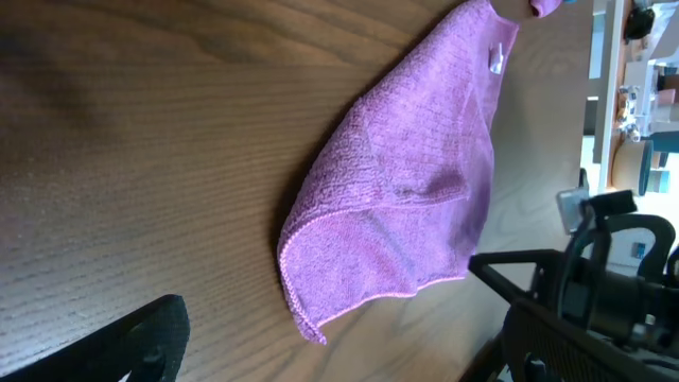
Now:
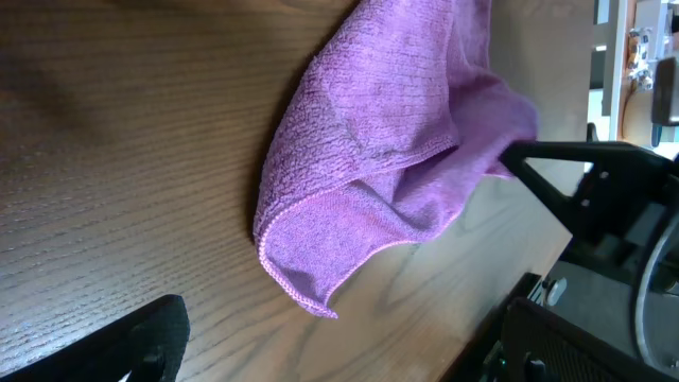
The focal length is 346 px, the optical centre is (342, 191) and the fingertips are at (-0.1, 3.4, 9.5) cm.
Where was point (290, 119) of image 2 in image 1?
[334, 143]
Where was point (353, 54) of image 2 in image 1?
[391, 102]
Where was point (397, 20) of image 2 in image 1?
[428, 81]
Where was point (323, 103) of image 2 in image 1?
[363, 136]
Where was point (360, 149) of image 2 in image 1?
[386, 182]
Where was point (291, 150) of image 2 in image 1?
[333, 168]
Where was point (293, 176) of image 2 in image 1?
[332, 190]
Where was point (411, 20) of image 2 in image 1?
[438, 83]
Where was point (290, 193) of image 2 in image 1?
[327, 204]
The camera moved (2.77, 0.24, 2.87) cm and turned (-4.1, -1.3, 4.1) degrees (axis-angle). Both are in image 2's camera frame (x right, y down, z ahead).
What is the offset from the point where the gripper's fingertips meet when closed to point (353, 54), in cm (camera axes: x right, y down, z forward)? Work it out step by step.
Match in image 1: (391, 102)
Lens distortion: small
Without the rotation = (391, 102) rotated by (4.1, 1.3, -4.1) degrees = (393, 71)
Shift in x = 393 − 353 = 40 px
Pixels from centre = 393 − 342 = 51 px
Depth = (focal length × move right − pixels from centre × move ahead) / shift = (346 × 2.77 − 51 × 2.87) / 40 = (958.42 − 146.37) / 40 = 812.05 / 40 = 20.3 cm
Right of the camera = (x − centre x) × depth / focal length = (353 − 342) × 20.3 / 346 = 0.6 cm
Down from the camera = (y − centre y) × depth / focal length = (54 − 191) × 20.3 / 346 = -8.0 cm
From the fingertips = (right, down, depth) − fingertips = (0.6, -8.0, 20.3) − (-0.1, 3.4, 9.5) = (0.7, -11.4, 10.8) cm
Between the fingers? no
